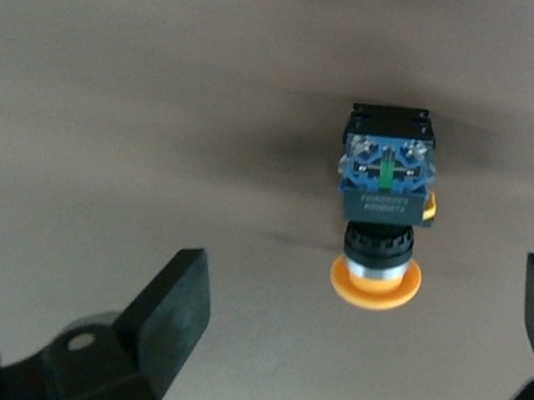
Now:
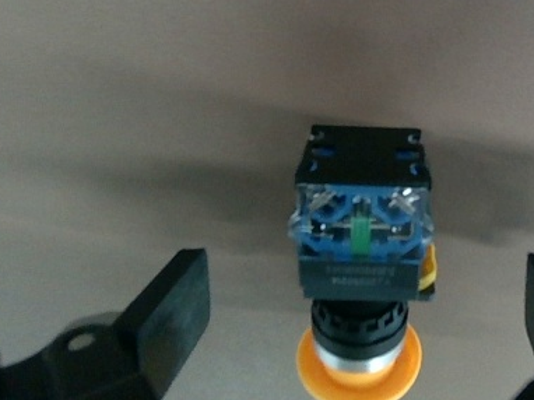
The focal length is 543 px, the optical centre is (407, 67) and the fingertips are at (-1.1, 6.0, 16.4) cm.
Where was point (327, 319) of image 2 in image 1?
[357, 238]
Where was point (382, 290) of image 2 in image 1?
[398, 215]
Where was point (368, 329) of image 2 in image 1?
[386, 246]
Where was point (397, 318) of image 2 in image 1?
[406, 241]
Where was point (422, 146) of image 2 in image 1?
[429, 119]
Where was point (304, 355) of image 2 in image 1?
[336, 270]
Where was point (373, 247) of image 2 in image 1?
[394, 184]
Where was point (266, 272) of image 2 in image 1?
[305, 216]
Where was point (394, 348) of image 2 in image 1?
[403, 264]
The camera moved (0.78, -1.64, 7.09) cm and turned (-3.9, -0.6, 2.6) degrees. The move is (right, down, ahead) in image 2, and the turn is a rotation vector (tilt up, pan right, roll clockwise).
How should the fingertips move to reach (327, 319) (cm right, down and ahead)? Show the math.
Match in image 1: (357, 238)
Lens distortion: small
Corrected for the turn = (357, 238) rotated by (3.9, 0.6, -2.6) degrees = (370, 200)
Shift in y = 200 - 319 = -119 px
Pixels from centre = 200 - 67 = 133 px
Depth = (focal length · move down - pixels from centre · move ahead) / shift = (543 · (-1.64) - 133 · 7.09) / (-119) = (-890.52 - 942.97) / (-119) = -1833.49 / (-119) = 15.4 cm
Right of the camera = (x - centre x) · depth / focal length = (327 - 407) · 15.4 / 543 = -2.3 cm
Down from the camera = (y - centre y) · depth / focal length = (319 - 67) · 15.4 / 543 = 7.1 cm
Offset = (right, down, depth) - fingertips = (-2.3, 7.1, 15.4) - (-1.1, 6.0, 16.4) = (-1.2, 1.1, -1.0) cm
Between the fingers? maybe
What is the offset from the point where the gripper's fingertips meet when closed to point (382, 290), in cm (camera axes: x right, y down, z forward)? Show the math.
Match in image 1: (398, 215)
Lens distortion: small
Corrected for the turn = (398, 215) rotated by (3.9, 0.6, -2.6) degrees = (410, 176)
Shift in y = 176 - 290 = -114 px
Pixels from centre = 176 - 67 = 109 px
Depth = (focal length · move down - pixels from centre · move ahead) / shift = (543 · (-1.64) - 109 · 7.09) / (-114) = (-890.52 - 772.81) / (-114) = -1663.33 / (-114) = 14.6 cm
Right of the camera = (x - centre x) · depth / focal length = (382 - 407) · 14.6 / 543 = -0.7 cm
Down from the camera = (y - centre y) · depth / focal length = (290 - 67) · 14.6 / 543 = 6.0 cm
Offset = (right, down, depth) - fingertips = (-0.7, 6.0, 14.6) - (-1.1, 6.0, 16.4) = (0.4, 0.0, -1.8) cm
Between the fingers? yes
